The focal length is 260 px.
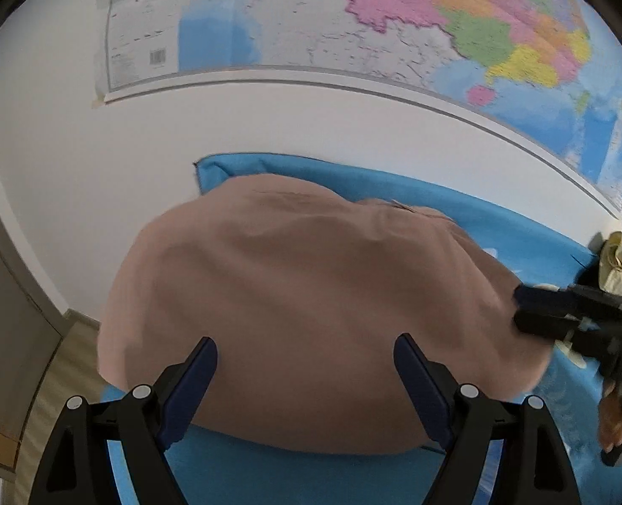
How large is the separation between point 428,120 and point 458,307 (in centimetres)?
22.3

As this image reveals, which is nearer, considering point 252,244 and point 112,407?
point 112,407

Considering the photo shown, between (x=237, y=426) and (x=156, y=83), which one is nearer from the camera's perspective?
(x=237, y=426)

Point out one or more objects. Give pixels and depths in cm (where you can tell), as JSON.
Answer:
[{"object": "wall map", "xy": [388, 29]}, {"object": "tan garment", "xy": [316, 300], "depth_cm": 15.2}, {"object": "blue bedspread", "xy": [286, 482], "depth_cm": 10.0}]

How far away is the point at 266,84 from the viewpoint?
0.824ft

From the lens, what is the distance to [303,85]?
249mm

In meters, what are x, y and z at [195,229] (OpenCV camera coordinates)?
(-0.090, -0.019, 0.192)

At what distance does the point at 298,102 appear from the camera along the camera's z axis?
0.869ft

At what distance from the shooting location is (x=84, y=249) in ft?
1.634

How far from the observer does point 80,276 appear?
1.926ft

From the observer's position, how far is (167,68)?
23.2 cm

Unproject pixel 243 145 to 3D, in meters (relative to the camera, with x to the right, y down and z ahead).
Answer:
(-0.086, -0.138, 0.309)

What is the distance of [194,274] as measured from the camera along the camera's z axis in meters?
0.164

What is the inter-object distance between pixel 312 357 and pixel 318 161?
9.50 inches

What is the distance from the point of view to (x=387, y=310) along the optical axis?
149 millimetres

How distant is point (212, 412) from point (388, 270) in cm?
13.6

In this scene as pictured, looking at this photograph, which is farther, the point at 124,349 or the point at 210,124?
the point at 210,124
